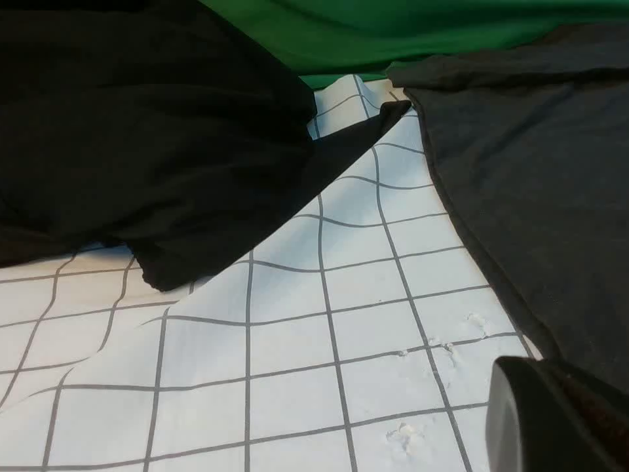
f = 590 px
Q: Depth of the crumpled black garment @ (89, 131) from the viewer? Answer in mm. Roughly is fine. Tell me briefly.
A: Estimated at 386mm.
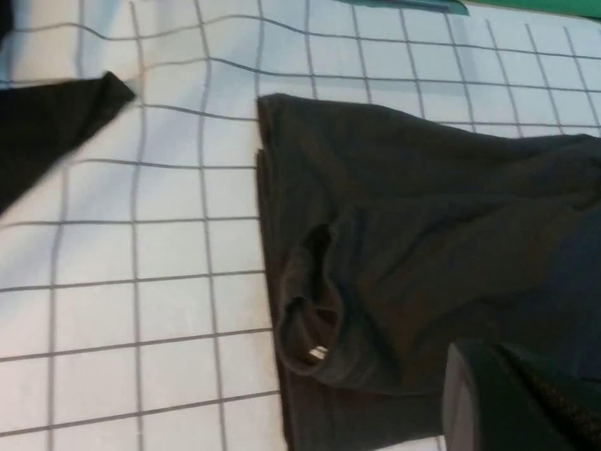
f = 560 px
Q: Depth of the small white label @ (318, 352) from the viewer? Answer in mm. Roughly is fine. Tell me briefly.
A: Estimated at 343mm.
